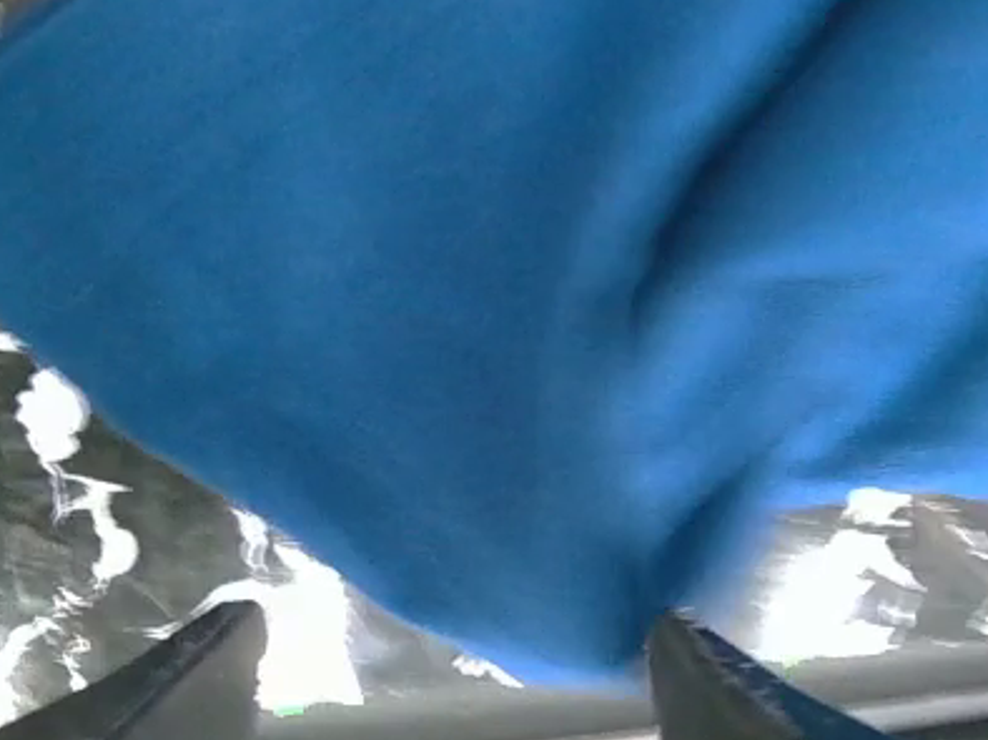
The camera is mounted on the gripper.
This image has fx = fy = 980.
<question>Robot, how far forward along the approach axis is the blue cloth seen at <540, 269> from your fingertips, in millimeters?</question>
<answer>Looks like 40 mm.</answer>
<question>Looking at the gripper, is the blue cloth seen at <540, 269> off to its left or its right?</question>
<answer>For the blue cloth seen at <540, 269>, it's right.</answer>
